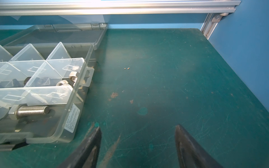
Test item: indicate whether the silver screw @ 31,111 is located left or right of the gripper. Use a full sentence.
Aligning the TCP with the silver screw @ 31,111 requires a shift to the left.
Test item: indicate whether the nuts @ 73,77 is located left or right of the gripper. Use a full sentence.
Aligning the TCP with the nuts @ 73,77 requires a shift to the left.
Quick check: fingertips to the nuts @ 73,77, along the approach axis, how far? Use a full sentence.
The fingertips would come level with the nuts @ 73,77 after a forward move of 133 mm.
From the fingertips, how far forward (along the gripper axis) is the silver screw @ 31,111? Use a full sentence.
In the pointing direction, the distance still to close between the jaws and the silver screw @ 31,111 is 69 mm.
